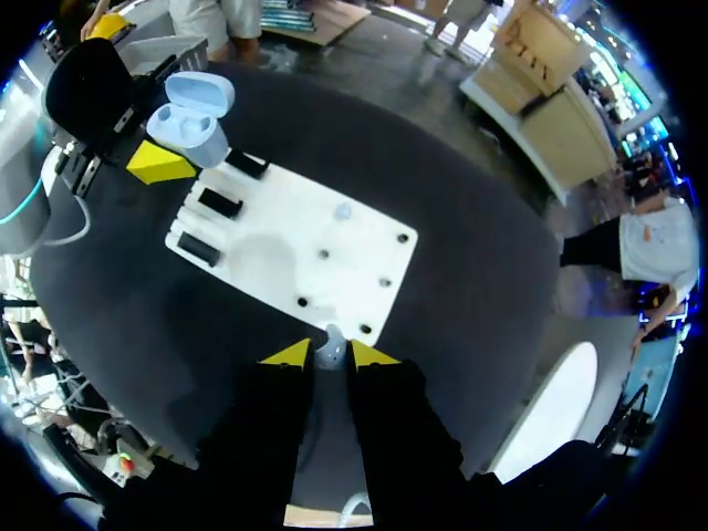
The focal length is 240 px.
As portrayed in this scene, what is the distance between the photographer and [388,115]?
12.65 inches

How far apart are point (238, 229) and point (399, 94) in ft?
4.88

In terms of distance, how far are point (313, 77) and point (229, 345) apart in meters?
1.52

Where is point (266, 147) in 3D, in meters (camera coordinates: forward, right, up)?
(0.283, -0.101, 0.151)

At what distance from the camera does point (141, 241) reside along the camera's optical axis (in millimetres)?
239

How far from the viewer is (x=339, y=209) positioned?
10.68 inches

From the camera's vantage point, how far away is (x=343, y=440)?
9.90 inches

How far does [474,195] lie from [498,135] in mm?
1601

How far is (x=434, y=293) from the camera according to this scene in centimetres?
29.4

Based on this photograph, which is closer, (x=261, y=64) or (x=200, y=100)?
(x=200, y=100)

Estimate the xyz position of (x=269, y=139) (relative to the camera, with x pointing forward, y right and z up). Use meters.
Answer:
(0.286, -0.098, 0.164)

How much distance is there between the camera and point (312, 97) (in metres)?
0.30

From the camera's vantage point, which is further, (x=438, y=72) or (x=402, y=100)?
(x=438, y=72)

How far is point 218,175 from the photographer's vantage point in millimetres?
262

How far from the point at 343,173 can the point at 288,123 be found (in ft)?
0.38

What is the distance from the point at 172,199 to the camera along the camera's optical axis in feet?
0.83

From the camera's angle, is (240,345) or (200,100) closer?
(200,100)

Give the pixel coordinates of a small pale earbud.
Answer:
(330,344)
